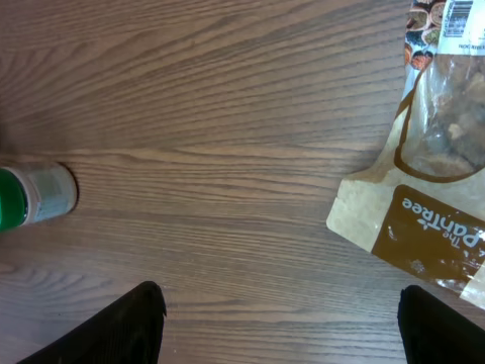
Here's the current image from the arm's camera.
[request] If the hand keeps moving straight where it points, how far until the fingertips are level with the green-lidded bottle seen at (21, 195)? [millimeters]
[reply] 228 mm.
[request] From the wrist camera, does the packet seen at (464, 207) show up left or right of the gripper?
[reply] Right.
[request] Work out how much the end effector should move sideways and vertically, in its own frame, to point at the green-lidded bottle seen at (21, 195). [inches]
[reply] Left 11.1 in, then down 3.3 in.
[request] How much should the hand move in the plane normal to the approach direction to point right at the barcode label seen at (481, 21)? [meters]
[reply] Right 0.126 m, then up 0.077 m.
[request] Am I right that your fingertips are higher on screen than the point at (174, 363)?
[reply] Yes.
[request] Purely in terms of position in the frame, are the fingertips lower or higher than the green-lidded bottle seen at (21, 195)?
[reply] Lower.
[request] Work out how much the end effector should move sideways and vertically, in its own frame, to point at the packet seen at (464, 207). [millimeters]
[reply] Right 113 mm, then down 33 mm.
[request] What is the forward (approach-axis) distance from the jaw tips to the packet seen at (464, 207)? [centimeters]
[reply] 11.5 cm.
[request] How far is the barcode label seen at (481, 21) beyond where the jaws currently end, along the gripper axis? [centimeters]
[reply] 16.7 cm.
